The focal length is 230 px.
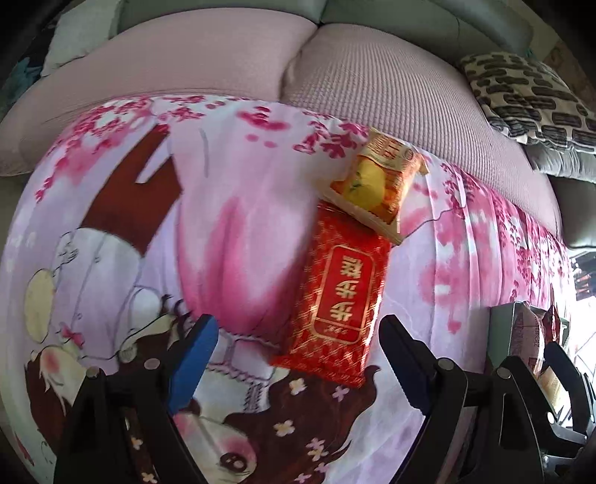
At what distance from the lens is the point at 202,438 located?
0.346ft

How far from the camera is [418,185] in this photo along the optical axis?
189 mm

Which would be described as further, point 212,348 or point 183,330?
point 183,330

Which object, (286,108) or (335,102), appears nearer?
(286,108)

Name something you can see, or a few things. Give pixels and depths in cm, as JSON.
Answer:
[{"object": "red packet", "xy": [337, 294], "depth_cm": 14.0}, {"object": "pink floral blanket", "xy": [261, 208], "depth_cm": 15.3}]

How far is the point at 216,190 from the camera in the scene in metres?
0.150

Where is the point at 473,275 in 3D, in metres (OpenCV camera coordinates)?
(0.168, 0.019, 0.170)

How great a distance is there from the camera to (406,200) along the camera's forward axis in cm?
18.0

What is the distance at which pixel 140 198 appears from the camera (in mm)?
136

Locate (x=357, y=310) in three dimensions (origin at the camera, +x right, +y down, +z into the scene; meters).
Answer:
(0.038, 0.034, 0.138)

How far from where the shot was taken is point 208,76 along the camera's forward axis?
218 mm

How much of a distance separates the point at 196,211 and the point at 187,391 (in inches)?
4.43

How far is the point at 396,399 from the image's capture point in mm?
131

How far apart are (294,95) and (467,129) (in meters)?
0.271

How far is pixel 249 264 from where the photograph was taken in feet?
0.464

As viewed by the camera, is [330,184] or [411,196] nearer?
[330,184]

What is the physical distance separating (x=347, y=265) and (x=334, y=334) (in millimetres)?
45

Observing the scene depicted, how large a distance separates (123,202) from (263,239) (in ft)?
0.373
